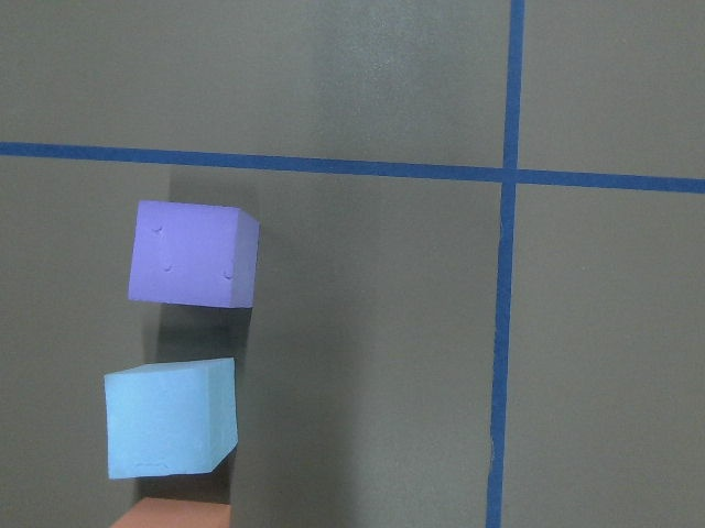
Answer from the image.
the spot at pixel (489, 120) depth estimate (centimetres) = 36.4
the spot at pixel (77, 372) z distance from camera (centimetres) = 35.7
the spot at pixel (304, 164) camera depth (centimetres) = 36.4
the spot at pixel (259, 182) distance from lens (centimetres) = 36.4
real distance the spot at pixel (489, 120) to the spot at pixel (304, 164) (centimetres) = 13.6
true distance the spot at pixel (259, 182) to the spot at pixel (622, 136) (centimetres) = 26.1
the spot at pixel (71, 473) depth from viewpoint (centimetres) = 35.1
